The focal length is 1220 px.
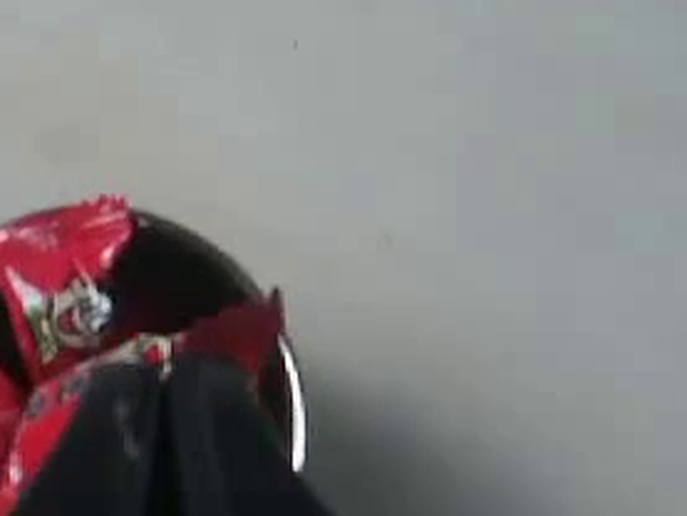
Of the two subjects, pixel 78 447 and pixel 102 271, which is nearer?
pixel 78 447

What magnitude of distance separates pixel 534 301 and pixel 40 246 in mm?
130

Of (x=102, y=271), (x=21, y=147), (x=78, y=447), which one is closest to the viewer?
(x=78, y=447)

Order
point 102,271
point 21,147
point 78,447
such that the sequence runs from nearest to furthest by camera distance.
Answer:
point 78,447 < point 102,271 < point 21,147

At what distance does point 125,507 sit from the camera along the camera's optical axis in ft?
0.291

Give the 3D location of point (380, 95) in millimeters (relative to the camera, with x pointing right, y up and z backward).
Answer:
(9, 38, -291)

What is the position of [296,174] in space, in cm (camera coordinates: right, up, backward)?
(-1.1, 1.9, -28.2)

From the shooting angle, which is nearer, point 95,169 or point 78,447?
point 78,447

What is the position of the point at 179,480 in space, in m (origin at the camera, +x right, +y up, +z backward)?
(-0.013, -0.017, -0.095)

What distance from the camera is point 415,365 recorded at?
10.79 inches

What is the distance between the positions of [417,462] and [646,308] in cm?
6.3

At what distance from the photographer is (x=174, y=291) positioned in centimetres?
20.1

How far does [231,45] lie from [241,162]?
0.098 ft

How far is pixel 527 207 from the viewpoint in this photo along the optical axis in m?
0.289

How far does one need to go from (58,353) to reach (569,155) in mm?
148

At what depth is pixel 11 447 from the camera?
6.83 inches

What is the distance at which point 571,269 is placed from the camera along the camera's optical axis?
286 mm

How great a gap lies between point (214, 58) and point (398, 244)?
2.42 inches

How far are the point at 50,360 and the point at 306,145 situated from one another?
11.2 centimetres

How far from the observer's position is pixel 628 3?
30.8 centimetres

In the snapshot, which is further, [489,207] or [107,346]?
[489,207]

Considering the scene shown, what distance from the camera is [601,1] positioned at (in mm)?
307

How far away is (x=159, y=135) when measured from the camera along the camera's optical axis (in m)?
0.280
